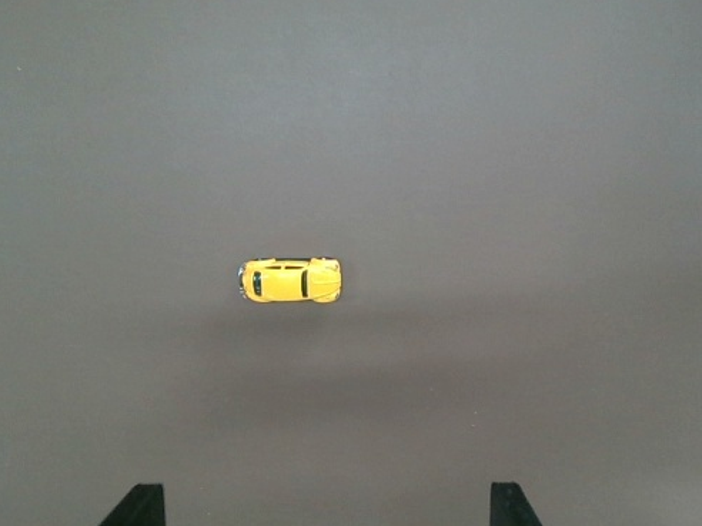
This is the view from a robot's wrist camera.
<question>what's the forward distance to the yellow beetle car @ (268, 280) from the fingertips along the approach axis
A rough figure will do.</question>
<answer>42 cm.</answer>
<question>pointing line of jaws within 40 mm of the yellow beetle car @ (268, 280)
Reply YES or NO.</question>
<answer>NO.</answer>
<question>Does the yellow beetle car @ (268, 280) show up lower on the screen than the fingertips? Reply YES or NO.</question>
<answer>NO.</answer>
